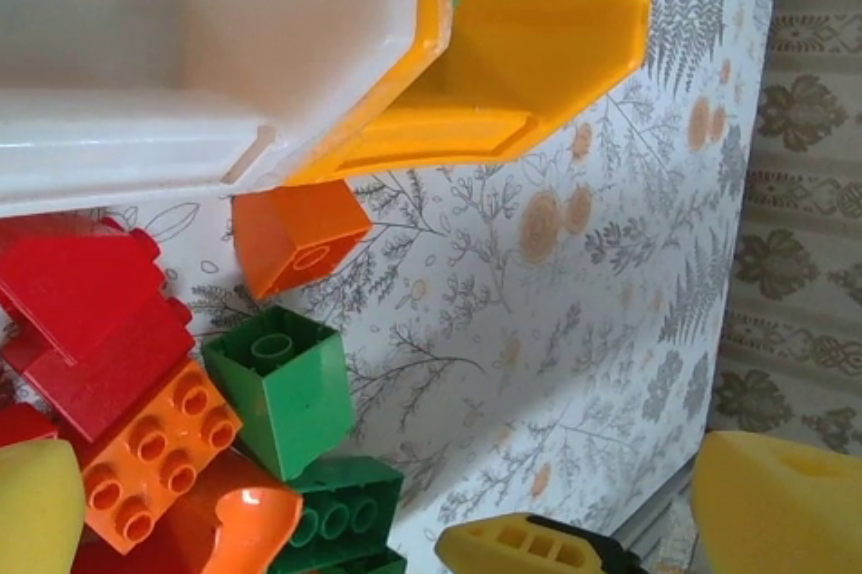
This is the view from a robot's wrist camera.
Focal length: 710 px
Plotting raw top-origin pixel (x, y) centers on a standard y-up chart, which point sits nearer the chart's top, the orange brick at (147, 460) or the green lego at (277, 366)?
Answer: the orange brick
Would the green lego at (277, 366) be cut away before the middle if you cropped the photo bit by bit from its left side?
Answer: yes
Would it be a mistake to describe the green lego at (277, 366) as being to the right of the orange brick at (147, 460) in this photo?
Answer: no
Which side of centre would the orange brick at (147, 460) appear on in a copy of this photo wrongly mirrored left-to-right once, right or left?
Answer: right
